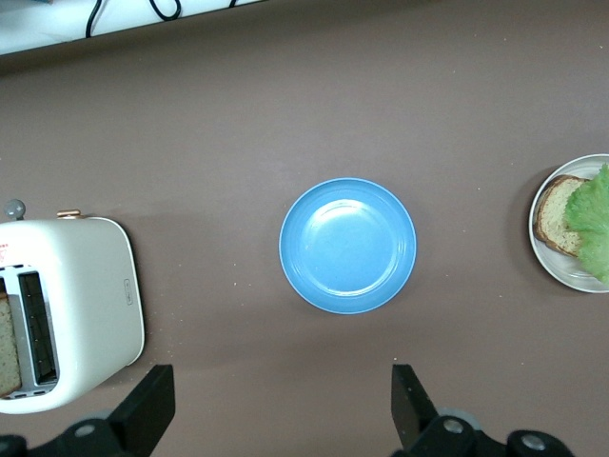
Input: Which side should I shove the white toaster from, right or left, so it slides out of the frame across the closer side edge?
Output: right
Input: If the white toaster were slid sideways to the farther side edge of the photo, which edge would it reach, left or right?
Output: right
